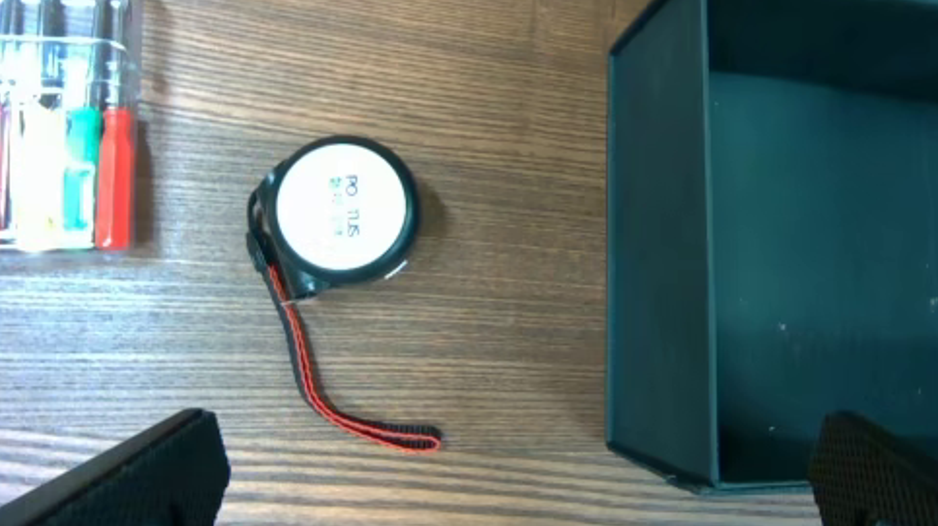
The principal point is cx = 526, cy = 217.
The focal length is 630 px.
Query: Estimate the offset from the camera to the tape measure in cm, expressed along x right, y down, z forward.
Result: (-6.6, -0.7, 22.1)
